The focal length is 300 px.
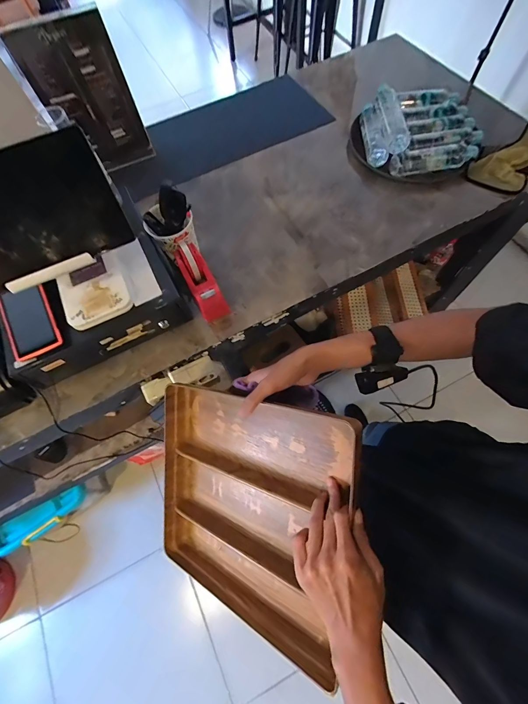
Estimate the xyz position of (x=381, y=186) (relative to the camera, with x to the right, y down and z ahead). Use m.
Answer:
(0.317, -0.443, 0.811)

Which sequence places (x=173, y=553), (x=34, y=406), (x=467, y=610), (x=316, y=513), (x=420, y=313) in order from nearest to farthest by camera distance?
1. (x=467, y=610)
2. (x=316, y=513)
3. (x=173, y=553)
4. (x=34, y=406)
5. (x=420, y=313)

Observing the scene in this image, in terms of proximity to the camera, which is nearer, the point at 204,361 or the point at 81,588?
the point at 204,361

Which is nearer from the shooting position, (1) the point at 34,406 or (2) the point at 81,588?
(1) the point at 34,406

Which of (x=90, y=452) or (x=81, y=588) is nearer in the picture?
(x=90, y=452)

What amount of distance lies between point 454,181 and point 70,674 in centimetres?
226.6

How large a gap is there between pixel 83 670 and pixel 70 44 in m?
2.146

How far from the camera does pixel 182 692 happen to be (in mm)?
1257

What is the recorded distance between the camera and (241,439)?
49.1 cm

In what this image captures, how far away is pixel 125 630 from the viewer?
136.2cm

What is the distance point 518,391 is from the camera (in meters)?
0.379

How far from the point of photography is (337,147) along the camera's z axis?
0.853 metres

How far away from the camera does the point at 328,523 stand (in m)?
0.340

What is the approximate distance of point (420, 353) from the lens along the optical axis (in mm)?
404

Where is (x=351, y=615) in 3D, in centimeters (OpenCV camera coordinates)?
(8.5, 25.5, 29.3)

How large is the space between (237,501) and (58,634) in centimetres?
150.3

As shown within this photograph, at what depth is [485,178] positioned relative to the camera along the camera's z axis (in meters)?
0.775

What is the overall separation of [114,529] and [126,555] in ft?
0.442

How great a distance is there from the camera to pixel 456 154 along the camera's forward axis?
78.9cm

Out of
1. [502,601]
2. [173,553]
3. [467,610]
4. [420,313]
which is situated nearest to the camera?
[502,601]

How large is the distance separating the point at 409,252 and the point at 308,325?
45.9cm

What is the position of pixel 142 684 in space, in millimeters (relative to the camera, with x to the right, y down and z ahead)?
(-518, 1418, 1289)

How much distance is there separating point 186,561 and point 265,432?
0.304m
